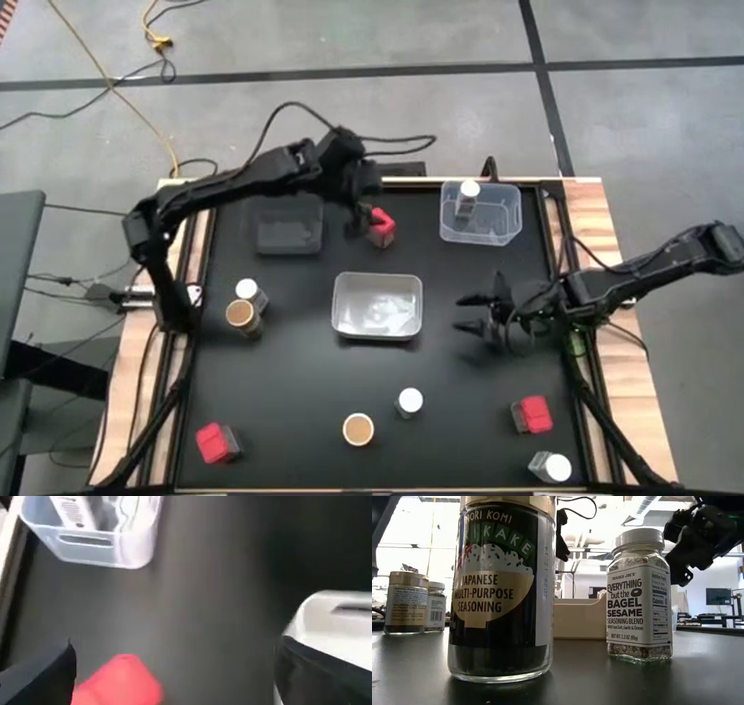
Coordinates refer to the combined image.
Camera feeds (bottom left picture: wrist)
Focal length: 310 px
Which one is farther, camera-wise: the red block seen at [114, 698] or the surface at [292, 593]? -> surface at [292, 593]
Which one is farther, camera-wise: the surface at [259, 499] or the surface at [247, 653]? -> surface at [259, 499]
Which one is farther, camera-wise: the surface at [114, 518] or the surface at [172, 674]? -> surface at [114, 518]
Tell me the distance between the camera and the surface at [216, 640]. Use centimetres. -> 35.7
How far away does the surface at [42, 551] sit from the point where this was shot, in centimetres? -> 38.7
